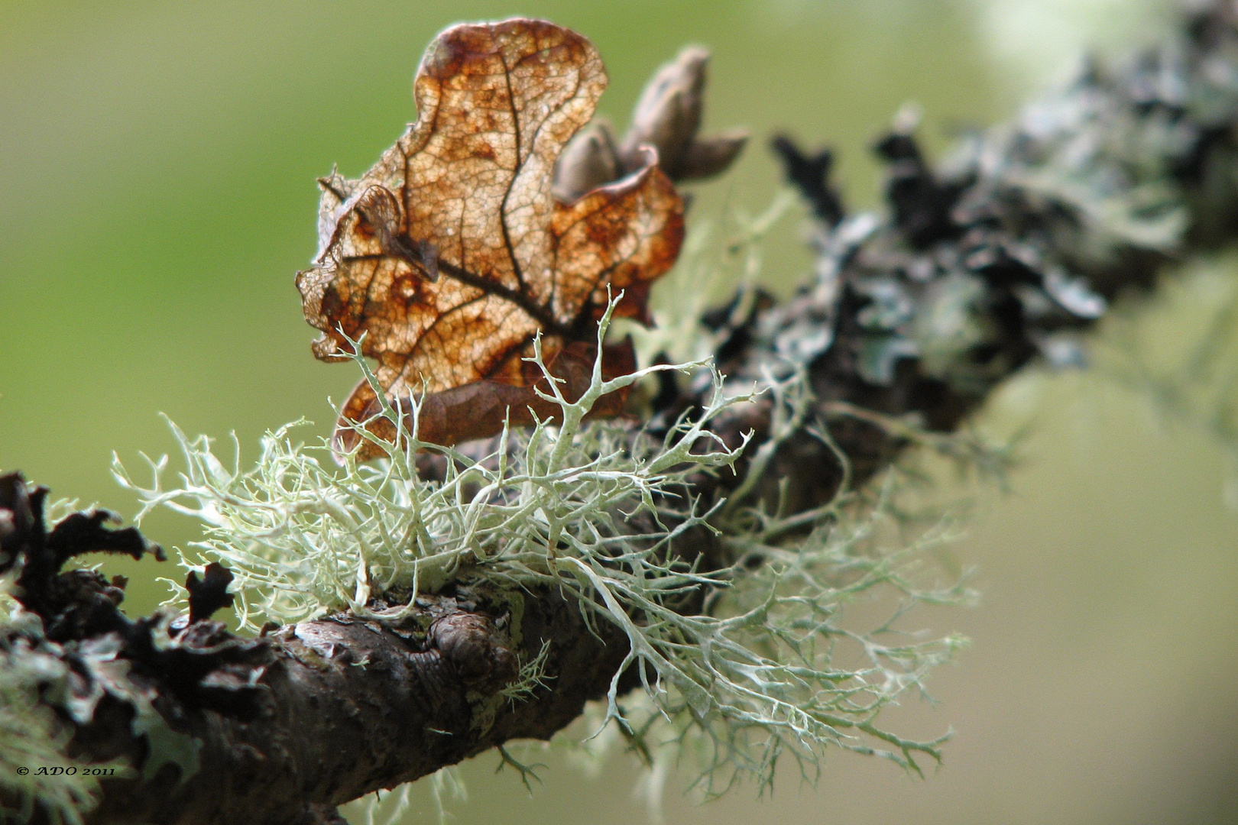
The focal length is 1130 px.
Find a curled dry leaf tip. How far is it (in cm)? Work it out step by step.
Location: (487, 237)
Opposite edges: (367, 457), (576, 33)
Span in the image = √((576 - 367)² + (457 - 33)²) = 473 px
Actual span ≈ 3.7 cm
Distance from the camera = focal length × actual span / span in the image = 1130 × 3.7 / 473 = 8.8 cm
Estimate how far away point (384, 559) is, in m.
0.084
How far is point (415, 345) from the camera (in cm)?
8.7
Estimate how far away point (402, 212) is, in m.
0.085
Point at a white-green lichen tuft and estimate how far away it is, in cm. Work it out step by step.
Location: (597, 559)
Opposite edges: (120, 467), (950, 652)
Span in the image = √((950 - 120)² + (652 - 467)²) = 850 px
Actual span ≈ 6.6 cm
Distance from the camera = focal length × actual span / span in the image = 1130 × 6.6 / 850 = 8.8 cm
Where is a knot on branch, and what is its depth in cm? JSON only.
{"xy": [473, 651], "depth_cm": 7.6}
